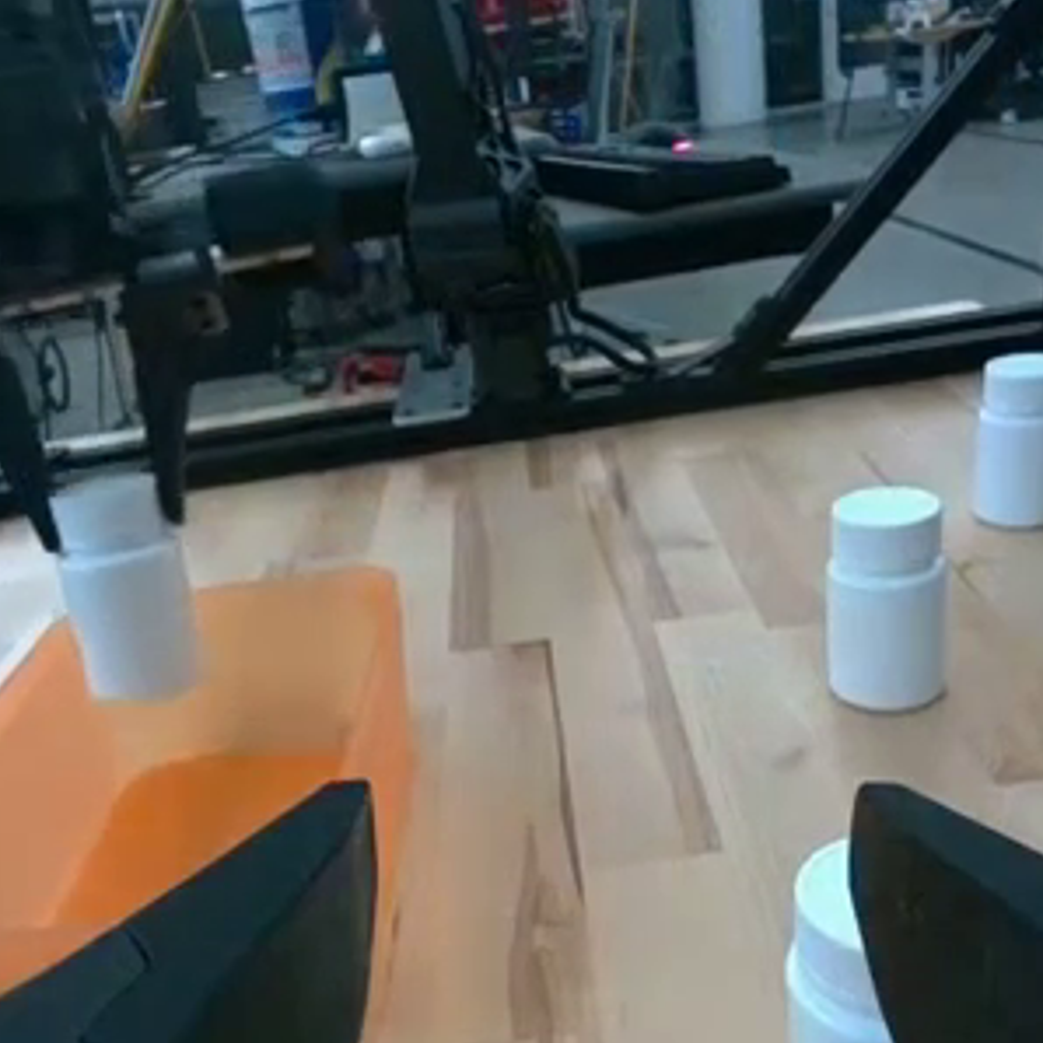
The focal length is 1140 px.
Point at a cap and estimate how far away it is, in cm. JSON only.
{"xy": [106, 523], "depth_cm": 35.0}
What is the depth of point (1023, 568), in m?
0.439
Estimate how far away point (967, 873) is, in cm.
8.5
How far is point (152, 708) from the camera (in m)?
0.413
